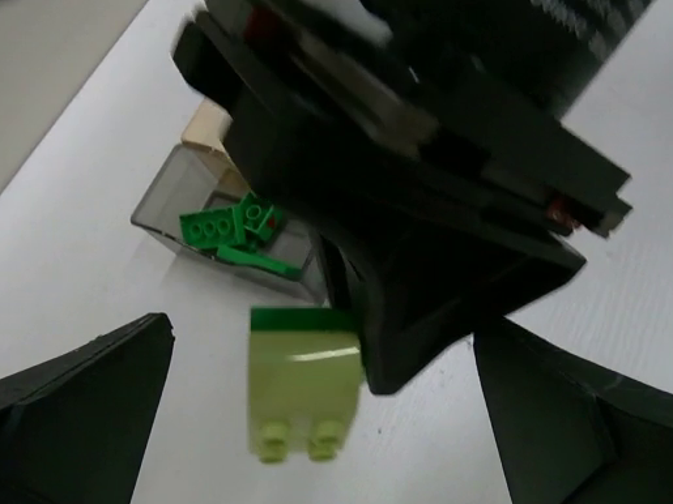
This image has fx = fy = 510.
- Check whether the distance from the camera to the grey box at (167, 203) exceeds 30 cm. True or false?
- True
- What distance separates the grey box at (167, 203) from the joined bricks at (298, 393)?
- Around 32.4 cm
- Who's closer to the camera, the spot at pixel (380, 97) or the joined bricks at (298, 393)?
- The spot at pixel (380, 97)
- Of the two, the spot at pixel (561, 255) and the spot at pixel (25, 291), which is closest to the camera?
- The spot at pixel (561, 255)
- Please identify which of the spot at pixel (498, 58) and the spot at pixel (599, 105) is nearest the camera.
- The spot at pixel (498, 58)
- Need depth of the spot at pixel (42, 426) from the camera.
- Around 8.8 cm
- what depth is the spot at pixel (404, 206) at
- Around 9.3 cm
